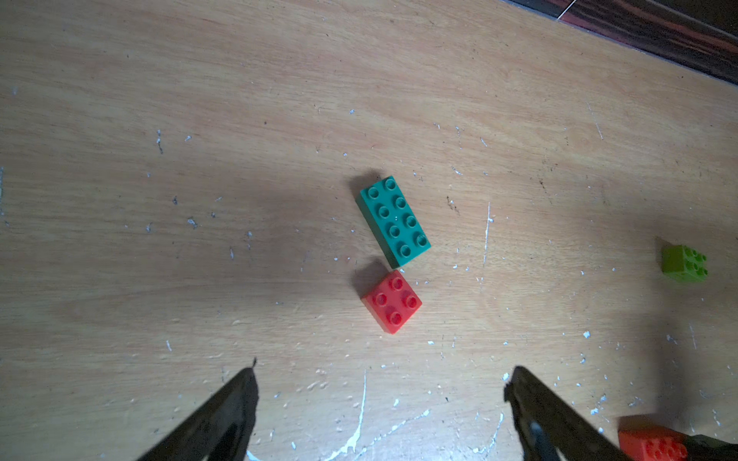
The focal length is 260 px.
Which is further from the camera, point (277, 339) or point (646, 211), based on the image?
point (646, 211)

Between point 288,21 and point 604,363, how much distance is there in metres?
0.435

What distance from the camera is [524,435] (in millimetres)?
83

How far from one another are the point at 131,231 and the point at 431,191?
228 millimetres

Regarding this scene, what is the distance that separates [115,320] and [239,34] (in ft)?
0.740

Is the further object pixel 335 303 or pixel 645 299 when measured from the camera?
pixel 645 299

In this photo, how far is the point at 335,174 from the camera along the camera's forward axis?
219 mm

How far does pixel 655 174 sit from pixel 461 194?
320 mm

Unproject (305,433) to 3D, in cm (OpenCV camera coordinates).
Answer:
(-4.7, 12.6, 17.2)

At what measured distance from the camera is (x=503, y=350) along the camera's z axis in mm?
227

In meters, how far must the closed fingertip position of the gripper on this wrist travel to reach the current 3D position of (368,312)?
0.107

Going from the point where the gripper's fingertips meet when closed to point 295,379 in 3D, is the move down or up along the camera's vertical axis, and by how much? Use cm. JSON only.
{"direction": "down", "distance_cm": 4.4}

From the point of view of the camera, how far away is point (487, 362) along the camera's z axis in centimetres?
22.0

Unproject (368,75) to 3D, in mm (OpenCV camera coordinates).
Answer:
(-7, -144, 253)

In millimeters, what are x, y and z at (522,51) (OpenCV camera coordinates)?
(189, -219, 332)

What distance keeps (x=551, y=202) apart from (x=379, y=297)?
22.4cm

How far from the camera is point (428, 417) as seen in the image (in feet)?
0.646

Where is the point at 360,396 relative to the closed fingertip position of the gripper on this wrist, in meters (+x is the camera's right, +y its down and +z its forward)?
(-0.011, 0.061, 0.092)

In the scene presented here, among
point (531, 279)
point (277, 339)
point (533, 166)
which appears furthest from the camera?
point (533, 166)

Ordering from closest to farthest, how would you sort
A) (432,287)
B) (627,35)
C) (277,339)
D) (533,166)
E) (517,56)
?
(277,339) → (432,287) → (533,166) → (517,56) → (627,35)

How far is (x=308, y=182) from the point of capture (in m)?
0.211

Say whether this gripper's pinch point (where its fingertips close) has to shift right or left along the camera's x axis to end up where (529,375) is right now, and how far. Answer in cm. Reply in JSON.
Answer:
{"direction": "right", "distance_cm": 5.2}

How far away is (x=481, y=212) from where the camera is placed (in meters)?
0.253

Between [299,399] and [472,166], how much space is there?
0.798 feet

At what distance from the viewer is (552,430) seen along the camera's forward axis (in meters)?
0.070

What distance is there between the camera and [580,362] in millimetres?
247

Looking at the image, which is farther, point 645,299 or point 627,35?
point 627,35
